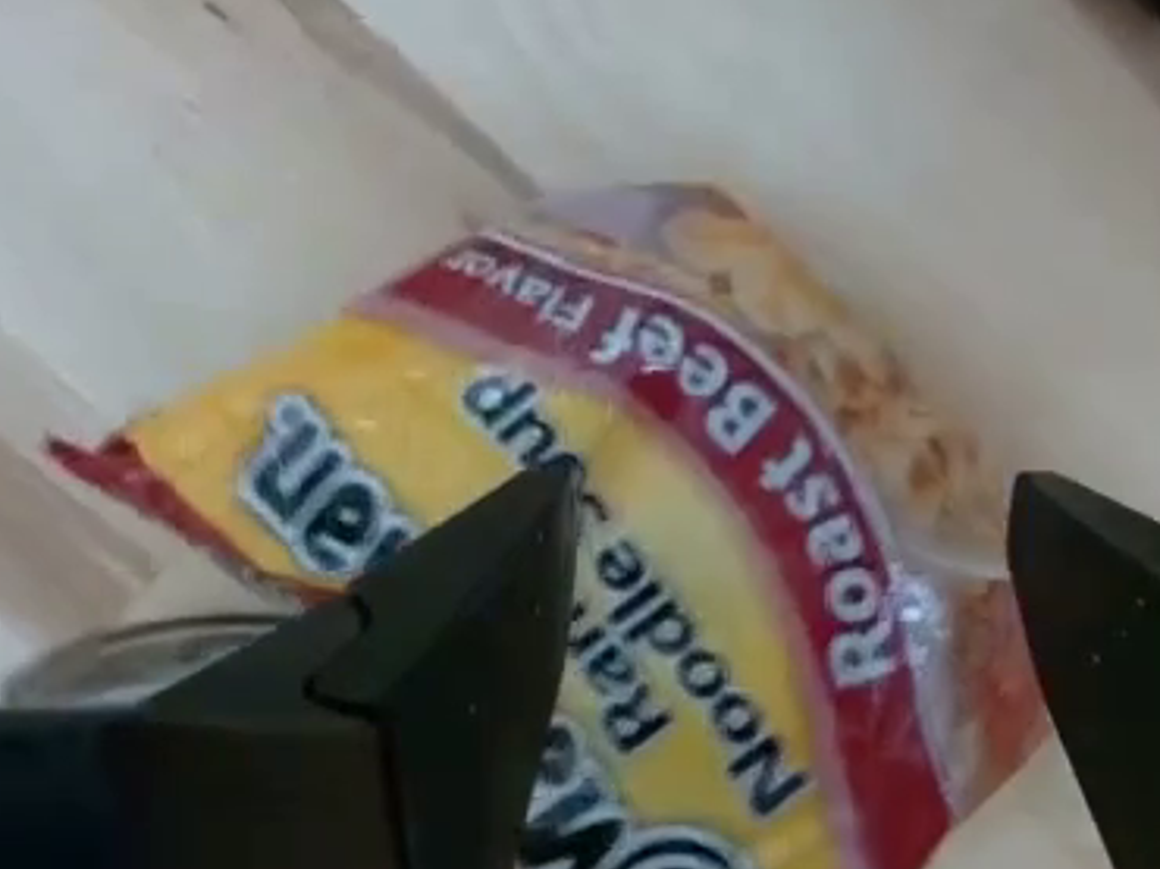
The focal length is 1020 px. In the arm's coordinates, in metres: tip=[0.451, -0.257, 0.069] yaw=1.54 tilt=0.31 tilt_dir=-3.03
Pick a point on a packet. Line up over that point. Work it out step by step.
Packet: pixel (797, 713)
Spot straight below the gripper: (796, 482)
Offset right in the image ≈ 0.001 m
Offset up in the image ≈ -0.027 m
Image right, in the arm's axes = (cos(yaw), sin(yaw)) = (cos(1.54), sin(1.54)) = (0.031, 1.000)
Image up, in the arm's axes = (-sin(yaw), cos(yaw)) = (-1.000, 0.031)
Move = offset right × image right + offset up × image up = 0.001 × (0.031, 1.000) + (-0.027) × (-1.000, 0.031) = (0.027, 0.000) m
Target = tip + move = (0.451, -0.257) + (0.027, 0.000) = (0.478, -0.257) m
Length of the move = √(0.027² + 0.000²) = 0.027 m
Already lined up (within 0.02 m)? 0.027 ≥ 0.02, so no
